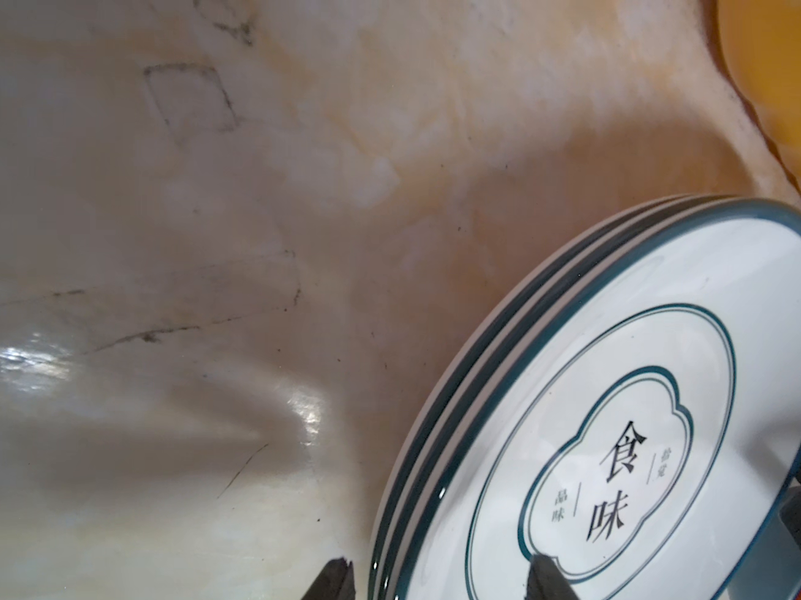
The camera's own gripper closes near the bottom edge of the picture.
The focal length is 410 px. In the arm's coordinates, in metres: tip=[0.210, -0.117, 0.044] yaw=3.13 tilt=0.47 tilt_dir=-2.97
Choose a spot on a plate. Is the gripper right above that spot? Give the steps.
Plate: pixel (618, 452)
Spot straight below the gripper: (422, 572)
Gap right in the picture ≈ 0.086 m
Gap up in the picture ≈ -0.005 m (measured in the arm's xy plane; from this camera angle, the point appears above the landing spot)
Picture right, in the arm's axes = (cos(yaw), sin(yaw)) = (cos(3.13), sin(3.13)) = (-1.000, 0.012)
Picture up, in the arm's axes = (-sin(yaw), cos(yaw)) = (-0.012, -1.000)
Move = gap right × picture right + gap up × picture up = 0.086 × (-1.000, 0.012) + (-0.005) × (-0.012, -1.000) = (-0.086, 0.006) m
New position = tip + move = (0.210, -0.117) + (-0.086, 0.006) = (0.124, -0.111) m
Distance to move = √((-0.086)² + 0.006²) = 0.086 m
Lined up (within 0.02 m)? 0.086 ≥ 0.02, so no
